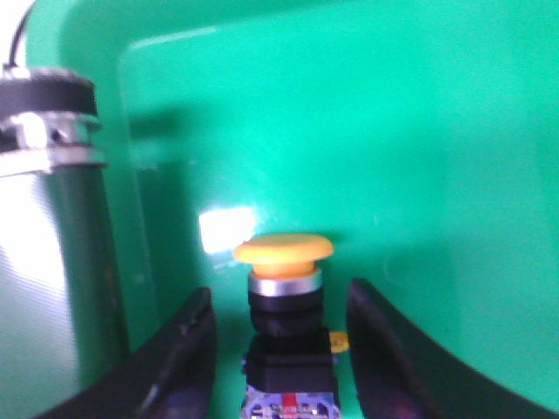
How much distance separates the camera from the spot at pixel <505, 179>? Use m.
roughly 0.182 metres
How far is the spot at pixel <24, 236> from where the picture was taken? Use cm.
roughly 12.3 centimetres
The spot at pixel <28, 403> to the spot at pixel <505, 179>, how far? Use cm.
roughly 18.8 centimetres
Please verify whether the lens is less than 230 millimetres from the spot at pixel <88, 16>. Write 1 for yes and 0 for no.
1
